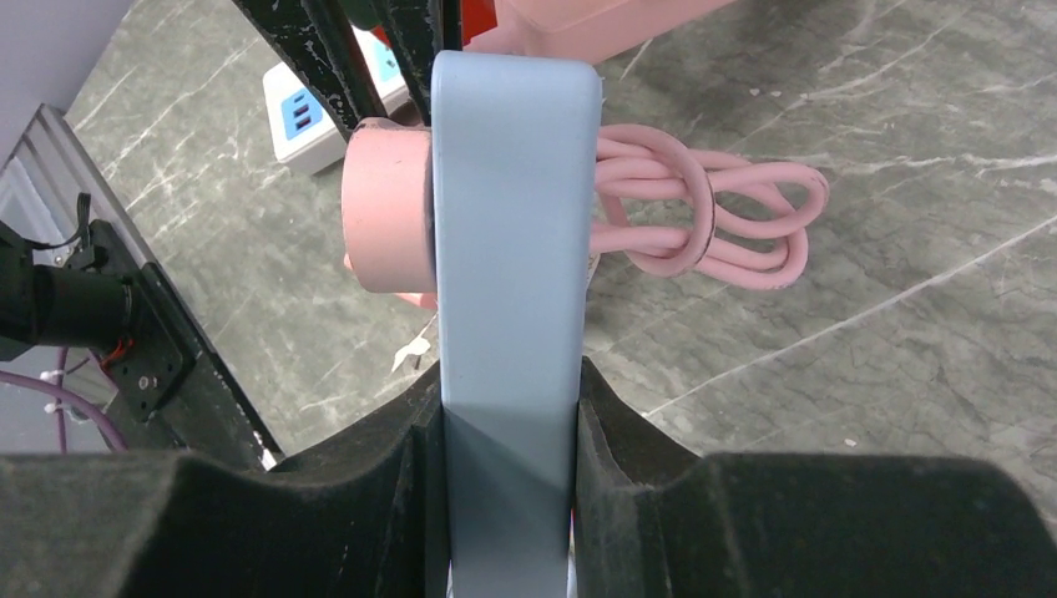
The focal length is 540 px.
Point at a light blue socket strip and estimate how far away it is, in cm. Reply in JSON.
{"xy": [515, 105], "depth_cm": 8.4}
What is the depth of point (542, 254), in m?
0.094
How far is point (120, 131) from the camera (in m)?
0.516
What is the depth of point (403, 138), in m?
0.099
